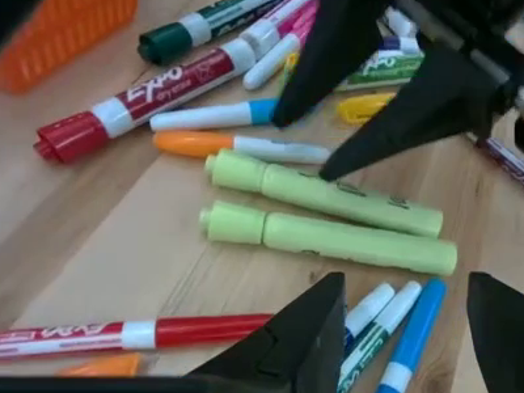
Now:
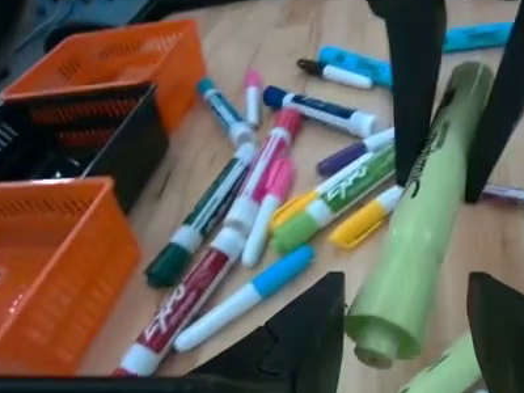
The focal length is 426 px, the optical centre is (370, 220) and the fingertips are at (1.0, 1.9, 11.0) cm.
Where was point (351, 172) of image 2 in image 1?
[380, 57]
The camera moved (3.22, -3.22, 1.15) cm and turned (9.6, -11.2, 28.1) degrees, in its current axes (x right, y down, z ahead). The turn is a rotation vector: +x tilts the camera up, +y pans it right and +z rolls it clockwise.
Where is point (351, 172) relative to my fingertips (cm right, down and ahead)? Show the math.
In image 1: (380, 57)
Lens distortion: small
Without the rotation = (380, 57) rotated by (-9.6, 11.2, -28.1) degrees = (400, 125)
Disparity in x = 400 - 351 = 49 px
Pixels from centre = 400 - 370 = 30 px
Depth = (focal length * move right - pixels from centre * move ahead) / disparity = (426 * 3.22 - 30 * 1.15) / 49 = (1371.72 - 34.5) / 49 = 1337.22 / 49 = 27.3 cm
Right of the camera = (x - centre x) * depth / focal length = (351 - 370) * 27.3 / 426 = -1.2 cm
Down from the camera = (y - centre y) * depth / focal length = (172 - 220) * 27.3 / 426 = -3.1 cm
From the fingertips = (right, down, depth) - fingertips = (-1.2, -3.1, 27.3) - (1.0, 1.9, 11.0) = (-2.2, -5.0, 16.3) cm
Between the fingers? no
